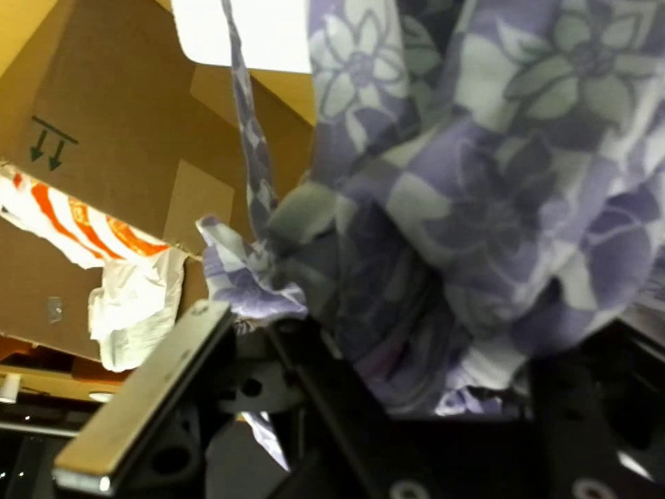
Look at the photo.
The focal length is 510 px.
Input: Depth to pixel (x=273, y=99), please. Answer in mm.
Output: 590
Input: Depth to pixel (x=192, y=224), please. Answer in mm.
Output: 469
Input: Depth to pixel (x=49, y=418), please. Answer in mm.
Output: 2665
